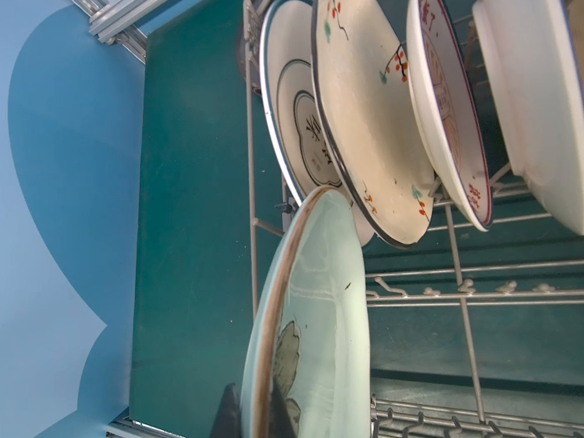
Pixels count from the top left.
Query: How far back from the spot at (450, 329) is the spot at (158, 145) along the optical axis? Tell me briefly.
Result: The spot at (158, 145) is farther by 19.3 centimeters.
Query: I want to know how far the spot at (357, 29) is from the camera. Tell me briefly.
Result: Approximately 23.6 centimeters.
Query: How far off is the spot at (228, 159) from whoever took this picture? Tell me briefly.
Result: I'd say 43.8 centimeters.
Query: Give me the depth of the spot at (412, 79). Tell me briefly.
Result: Close to 17.6 centimeters.
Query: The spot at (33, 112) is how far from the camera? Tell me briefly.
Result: Approximately 38.3 centimeters.
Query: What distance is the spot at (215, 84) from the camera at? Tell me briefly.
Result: Somewhere near 47.6 centimeters.
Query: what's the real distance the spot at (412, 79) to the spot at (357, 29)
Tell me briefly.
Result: Around 8.9 centimeters, point to point.
